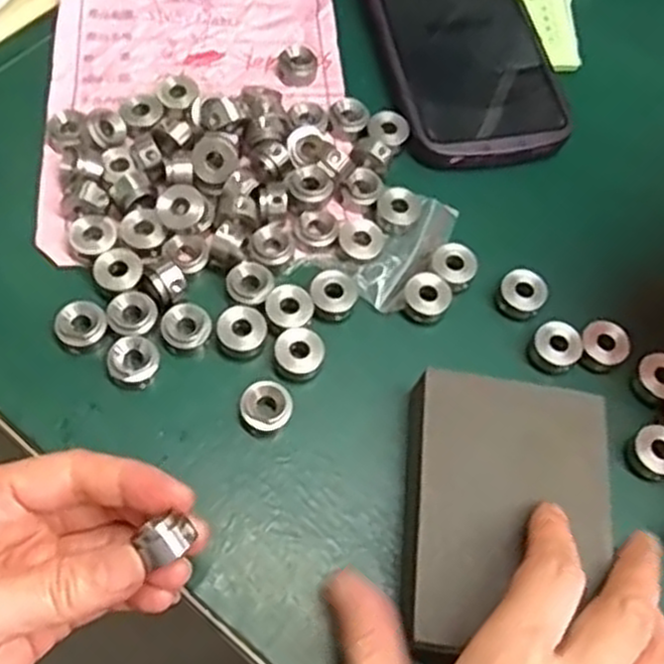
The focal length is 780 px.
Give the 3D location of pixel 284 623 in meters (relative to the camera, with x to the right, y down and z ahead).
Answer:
(-0.016, 0.100, 0.272)

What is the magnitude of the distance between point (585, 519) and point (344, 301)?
0.12m

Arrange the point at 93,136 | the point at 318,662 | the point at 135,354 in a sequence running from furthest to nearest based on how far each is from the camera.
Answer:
the point at 93,136 > the point at 135,354 > the point at 318,662

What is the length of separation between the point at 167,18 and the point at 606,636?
1.098ft

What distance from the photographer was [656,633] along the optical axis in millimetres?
245

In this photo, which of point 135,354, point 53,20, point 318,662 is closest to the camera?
point 318,662

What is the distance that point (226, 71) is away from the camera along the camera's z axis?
1.253ft

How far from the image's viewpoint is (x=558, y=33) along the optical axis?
0.41m

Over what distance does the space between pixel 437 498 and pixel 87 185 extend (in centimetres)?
19.1

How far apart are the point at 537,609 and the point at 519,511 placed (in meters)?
0.05

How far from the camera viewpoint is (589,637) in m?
0.23

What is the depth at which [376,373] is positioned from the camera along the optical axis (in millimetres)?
326

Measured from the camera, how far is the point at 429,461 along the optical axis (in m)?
0.28

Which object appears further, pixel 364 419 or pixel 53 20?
pixel 53 20

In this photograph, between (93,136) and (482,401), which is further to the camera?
(93,136)

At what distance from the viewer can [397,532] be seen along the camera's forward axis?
29.3 centimetres

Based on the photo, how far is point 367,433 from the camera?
0.31 metres

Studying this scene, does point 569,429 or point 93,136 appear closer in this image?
point 569,429

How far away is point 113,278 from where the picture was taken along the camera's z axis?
317 mm

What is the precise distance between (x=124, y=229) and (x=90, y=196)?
20mm

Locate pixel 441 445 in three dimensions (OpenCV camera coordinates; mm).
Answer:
(39, 41, 282)

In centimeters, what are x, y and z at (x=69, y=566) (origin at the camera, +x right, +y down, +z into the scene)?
(-7.7, 6.9, 22.8)

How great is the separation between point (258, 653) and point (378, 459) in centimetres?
8.4
